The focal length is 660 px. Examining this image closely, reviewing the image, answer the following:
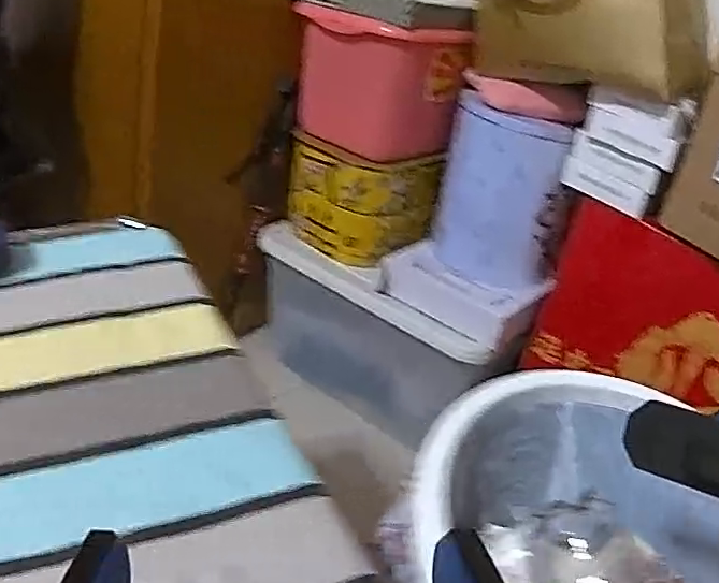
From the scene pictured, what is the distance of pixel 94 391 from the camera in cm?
29.6

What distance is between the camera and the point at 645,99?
2.356 feet

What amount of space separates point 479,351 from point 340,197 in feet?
0.996

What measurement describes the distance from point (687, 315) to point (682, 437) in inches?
27.92

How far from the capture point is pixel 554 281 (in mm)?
945

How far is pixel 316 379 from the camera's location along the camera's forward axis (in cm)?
111.3

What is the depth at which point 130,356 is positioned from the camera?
323 millimetres

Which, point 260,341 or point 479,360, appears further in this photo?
point 260,341

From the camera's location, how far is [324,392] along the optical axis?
1109mm

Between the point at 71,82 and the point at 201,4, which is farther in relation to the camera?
the point at 71,82

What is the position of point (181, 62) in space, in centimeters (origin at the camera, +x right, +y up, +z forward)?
(-22.8, 31.0, 82.4)

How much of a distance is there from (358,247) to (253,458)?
72.0 centimetres

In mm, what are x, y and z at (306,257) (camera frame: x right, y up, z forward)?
(-80, 53, 1018)

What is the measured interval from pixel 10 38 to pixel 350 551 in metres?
1.112

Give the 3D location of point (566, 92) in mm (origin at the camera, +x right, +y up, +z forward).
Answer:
(278, 267, 825)

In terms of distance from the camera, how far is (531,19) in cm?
75.0

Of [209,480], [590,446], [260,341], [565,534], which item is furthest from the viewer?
[260,341]

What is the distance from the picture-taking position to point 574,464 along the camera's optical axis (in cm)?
38.2

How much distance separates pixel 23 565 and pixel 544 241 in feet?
2.714

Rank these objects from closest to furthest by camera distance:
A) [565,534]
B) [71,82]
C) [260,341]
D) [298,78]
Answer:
[565,534], [71,82], [298,78], [260,341]

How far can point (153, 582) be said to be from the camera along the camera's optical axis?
8.48 inches

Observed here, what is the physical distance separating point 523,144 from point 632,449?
736 millimetres

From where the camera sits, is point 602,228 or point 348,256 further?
point 348,256
